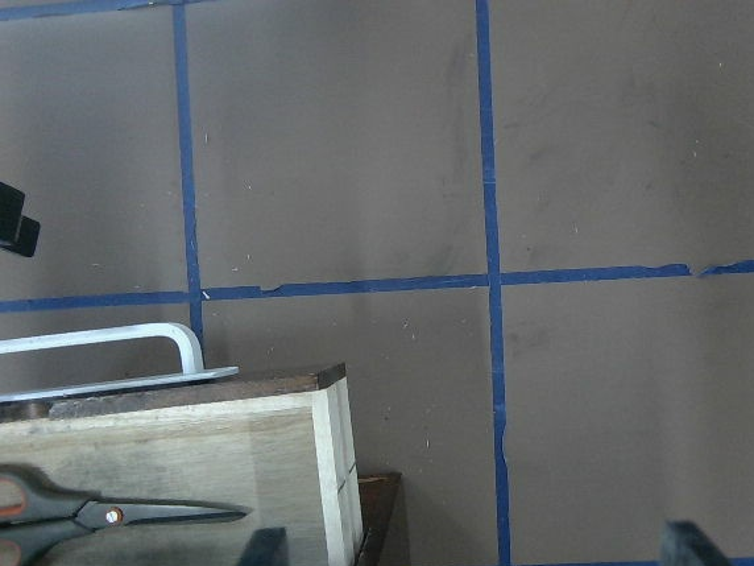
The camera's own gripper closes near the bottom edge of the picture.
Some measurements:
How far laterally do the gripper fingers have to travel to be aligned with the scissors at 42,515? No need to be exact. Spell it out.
two hundred thirty millimetres left
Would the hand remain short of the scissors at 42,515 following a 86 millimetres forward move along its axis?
yes
